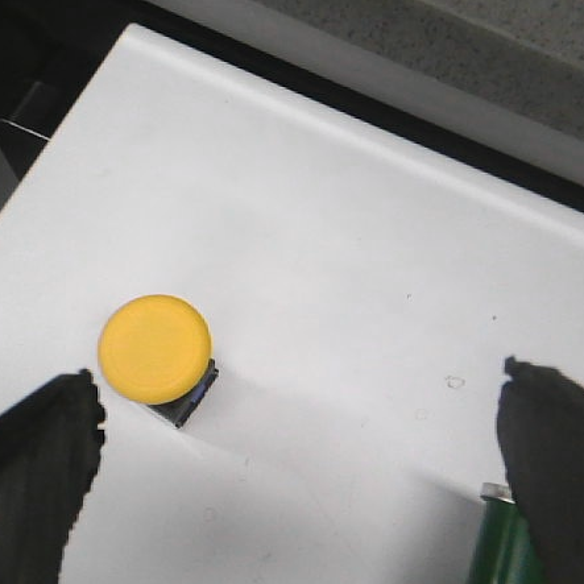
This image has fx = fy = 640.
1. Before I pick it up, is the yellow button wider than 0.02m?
yes
